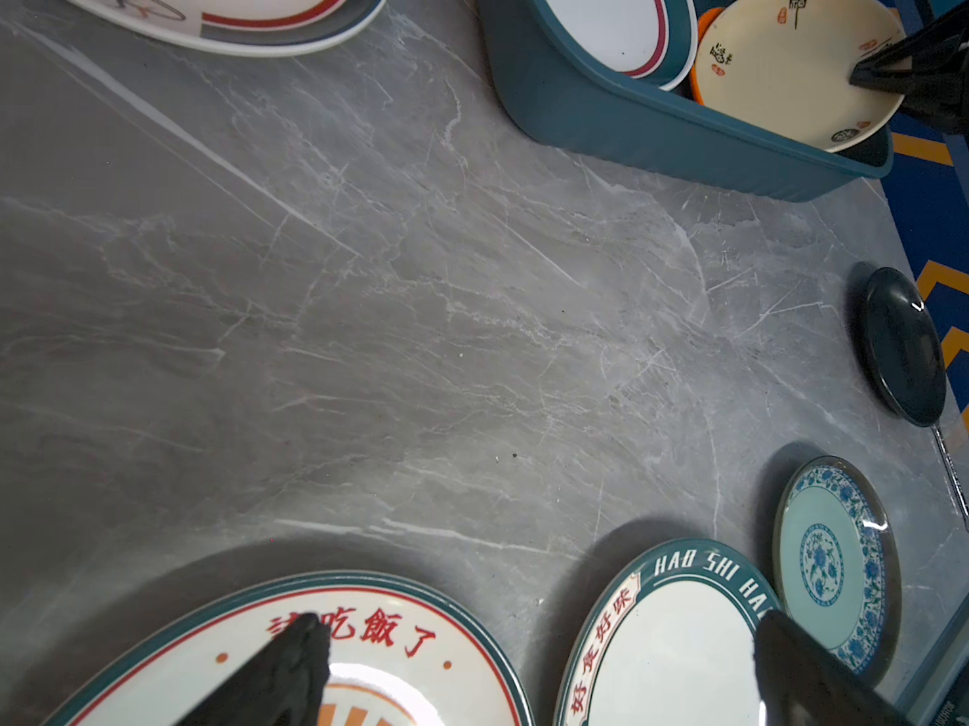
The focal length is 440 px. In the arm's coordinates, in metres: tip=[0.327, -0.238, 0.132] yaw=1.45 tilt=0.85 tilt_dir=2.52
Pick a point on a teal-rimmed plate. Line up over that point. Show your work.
Teal-rimmed plate: pixel (660, 719)
Going straight down, the gripper lands at: (417, 579)
Error right in the image ≈ 0.140 m
Error up in the image ≈ -0.079 m
Image right, in the arm's axes = (cos(yaw), sin(yaw)) = (cos(1.45), sin(1.45)) = (0.121, 0.993)
Image up, in the arm's axes = (-sin(yaw), cos(yaw)) = (-0.993, 0.121)
Move = error right × image right + error up × image up = 0.140 × (0.121, 0.993) + (-0.079) × (-0.993, 0.121) = (0.095, 0.129) m
Goal = tip + move = (0.327, -0.238) + (0.095, 0.129) = (0.422, -0.109) m
Length of the move = √(0.095² + 0.129²) = 0.160 m
Lined up to begin with (within 0.02 m)? 0.160 ≥ 0.02, so no
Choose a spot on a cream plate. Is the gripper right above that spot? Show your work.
Cream plate: pixel (424, 711)
Going straight down, the gripper lands at: (417, 579)
Error right in the image ≈ 0.009 m
Error up in the image ≈ -0.051 m
Image right, in the arm's axes = (cos(yaw), sin(yaw)) = (cos(1.45), sin(1.45)) = (0.121, 0.993)
Image up, in the arm's axes = (-sin(yaw), cos(yaw)) = (-0.993, 0.121)
Move = error right × image right + error up × image up = 0.009 × (0.121, 0.993) + (-0.051) × (-0.993, 0.121) = (0.052, 0.003) m
Goal = tip + move = (0.327, -0.238) + (0.052, 0.003) = (0.379, -0.235) m
Length of the move = √(0.052² + 0.003²) = 0.052 m
Lined up (within 0.02 m)? 0.052 ≥ 0.02, so no
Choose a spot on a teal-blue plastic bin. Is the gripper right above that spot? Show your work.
Teal-blue plastic bin: pixel (573, 105)
Going straight down, the gripper lands at: (417, 579)
Error right in the image ≈ 0.058 m
Error up in the image ≈ 0.217 m
Image right, in the arm's axes = (cos(yaw), sin(yaw)) = (cos(1.45), sin(1.45)) = (0.121, 0.993)
Image up, in the arm's axes = (-sin(yaw), cos(yaw)) = (-0.993, 0.121)
Move = error right × image right + error up × image up = 0.058 × (0.121, 0.993) + 0.217 × (-0.993, 0.121) = (-0.208, 0.084) m
Goal = tip + move = (0.327, -0.238) + (-0.208, 0.084) = (0.119, -0.154) m
Length of the move = √((-0.208)² + 0.084²) = 0.224 m
Lined up (within 0.02 m)? 0.224 ≥ 0.02, so no
